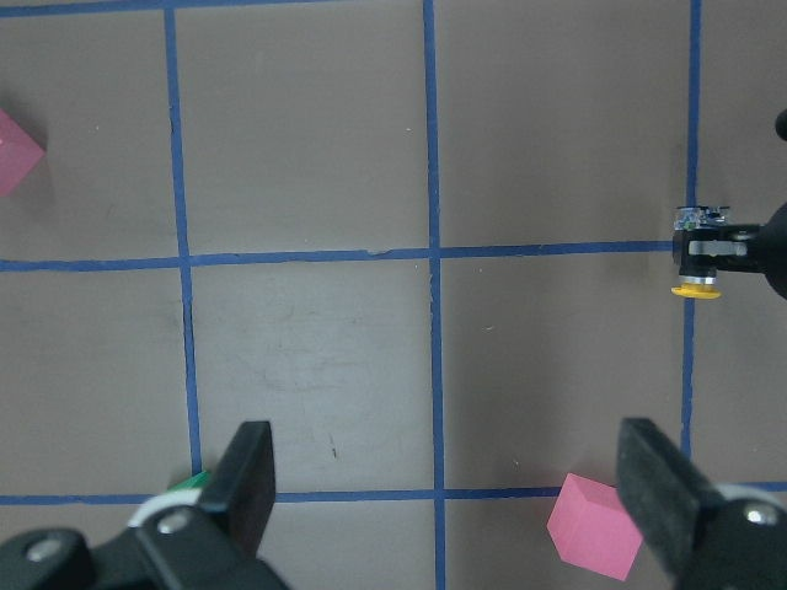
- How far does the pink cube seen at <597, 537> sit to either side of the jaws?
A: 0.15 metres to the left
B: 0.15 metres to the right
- B
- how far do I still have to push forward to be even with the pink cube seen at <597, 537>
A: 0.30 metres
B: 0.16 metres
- A
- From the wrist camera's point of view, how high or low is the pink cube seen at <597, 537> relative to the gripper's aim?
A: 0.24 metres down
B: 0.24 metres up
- A
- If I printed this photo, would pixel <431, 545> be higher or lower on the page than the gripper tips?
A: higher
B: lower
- B
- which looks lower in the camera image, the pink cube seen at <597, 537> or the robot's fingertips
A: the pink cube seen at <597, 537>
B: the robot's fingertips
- A
